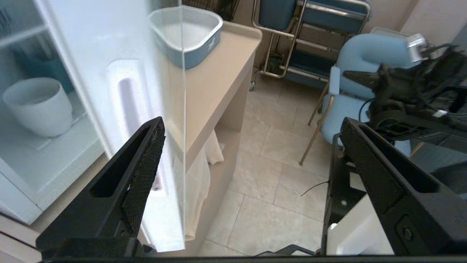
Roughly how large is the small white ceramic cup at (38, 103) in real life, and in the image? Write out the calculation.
Physical size ≈ 10.2 cm
Opposite edges: (26, 79), (54, 136)
Apparent size = √((54 − 26)² + (136 − 79)²) = 64 px
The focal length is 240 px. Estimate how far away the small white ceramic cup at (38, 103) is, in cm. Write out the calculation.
Depth = focal length × physical size / apparent size = 240 × 10.2 / 64 = 38.2 cm
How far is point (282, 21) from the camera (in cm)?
185.0
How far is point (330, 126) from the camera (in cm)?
141.9
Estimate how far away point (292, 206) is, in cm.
146.9
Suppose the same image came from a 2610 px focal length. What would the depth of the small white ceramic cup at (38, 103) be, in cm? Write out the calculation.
Depth = focal length × physical size / apparent size = 2610 × 10.2 / 64 = 416.0 cm
